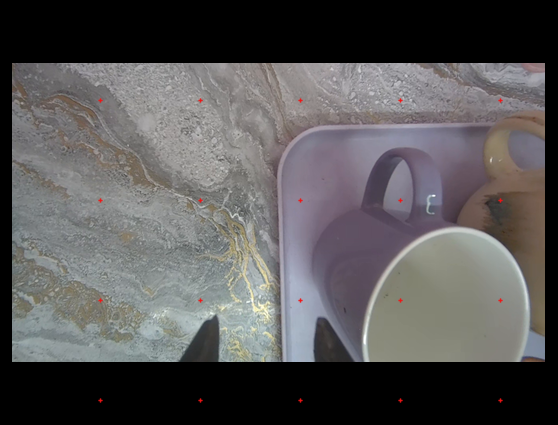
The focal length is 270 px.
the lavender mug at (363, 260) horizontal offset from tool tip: 2.0 in right.
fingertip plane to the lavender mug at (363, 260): 1.7 in.
